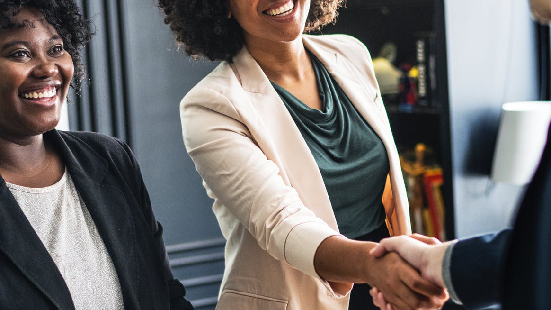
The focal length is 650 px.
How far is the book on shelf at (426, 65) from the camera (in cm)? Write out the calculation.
Edges: (426, 32), (429, 107)
Actual size ≈ 35.6 cm
Size in pixels = sqrt((429 - 426)^2 + (107 - 32)^2) = 75 px
Depth = focal length * actual size / size in pixels = 650 * 35.6 / 75 = 308.5 cm
